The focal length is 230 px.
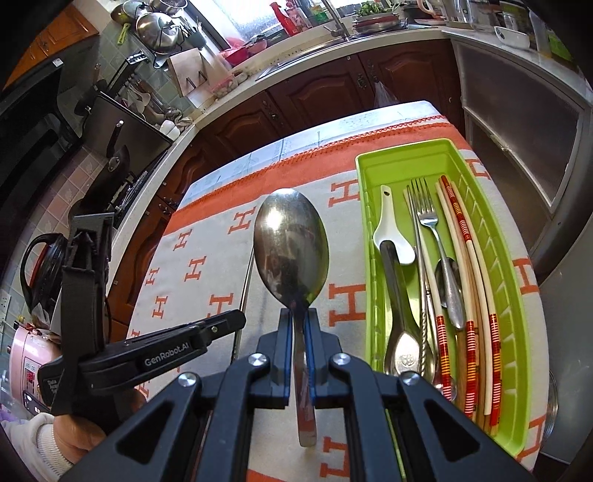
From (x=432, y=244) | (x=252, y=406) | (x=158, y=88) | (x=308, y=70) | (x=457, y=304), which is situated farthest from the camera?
(x=158, y=88)

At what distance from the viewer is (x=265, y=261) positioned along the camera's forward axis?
4.63 inches

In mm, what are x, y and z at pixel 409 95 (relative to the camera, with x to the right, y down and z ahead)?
(430, -611, 630)

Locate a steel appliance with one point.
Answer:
(562, 346)

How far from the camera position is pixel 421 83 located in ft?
1.887

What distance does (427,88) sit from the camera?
0.583m

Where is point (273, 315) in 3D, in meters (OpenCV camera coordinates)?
(-0.026, 0.065, 0.240)

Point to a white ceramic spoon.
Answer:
(393,237)

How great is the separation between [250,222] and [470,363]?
330 mm

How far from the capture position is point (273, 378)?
0.239 feet

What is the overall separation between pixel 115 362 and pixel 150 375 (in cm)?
2.0

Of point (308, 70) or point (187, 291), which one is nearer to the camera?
point (187, 291)

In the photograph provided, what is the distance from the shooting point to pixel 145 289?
16.73 inches

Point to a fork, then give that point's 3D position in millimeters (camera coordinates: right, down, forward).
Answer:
(426, 215), at (132, -41, 202)

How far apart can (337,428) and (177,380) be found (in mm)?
153

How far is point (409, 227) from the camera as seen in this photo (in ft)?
0.696

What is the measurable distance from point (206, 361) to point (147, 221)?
530mm

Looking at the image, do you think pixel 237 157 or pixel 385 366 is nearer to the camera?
pixel 385 366

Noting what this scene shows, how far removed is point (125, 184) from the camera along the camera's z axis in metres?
0.718

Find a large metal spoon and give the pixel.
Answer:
(291, 248)

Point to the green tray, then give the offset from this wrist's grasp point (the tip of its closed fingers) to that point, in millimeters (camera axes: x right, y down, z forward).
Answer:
[408, 157], offset (127, -149, 92)

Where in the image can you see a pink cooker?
(26, 367)

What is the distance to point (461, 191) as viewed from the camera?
0.189 m
